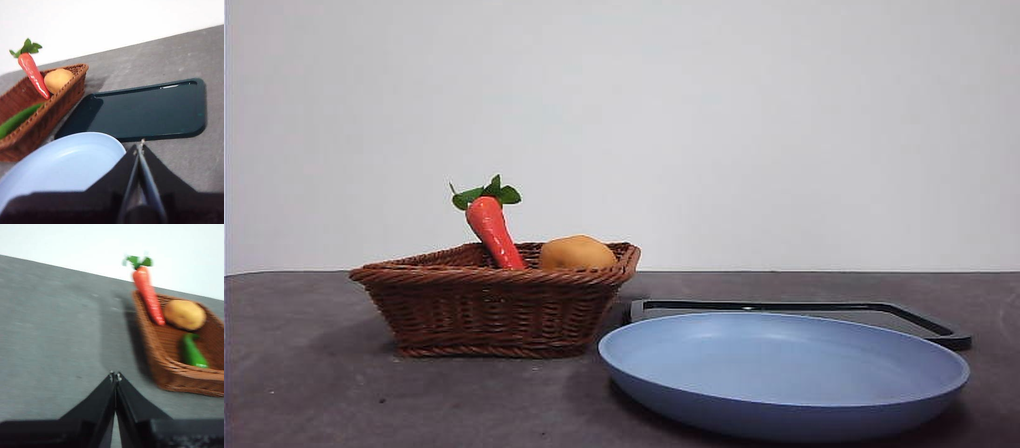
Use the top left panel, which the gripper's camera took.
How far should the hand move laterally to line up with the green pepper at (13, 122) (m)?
left: 0.243

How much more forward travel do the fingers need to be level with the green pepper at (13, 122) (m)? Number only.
0.267

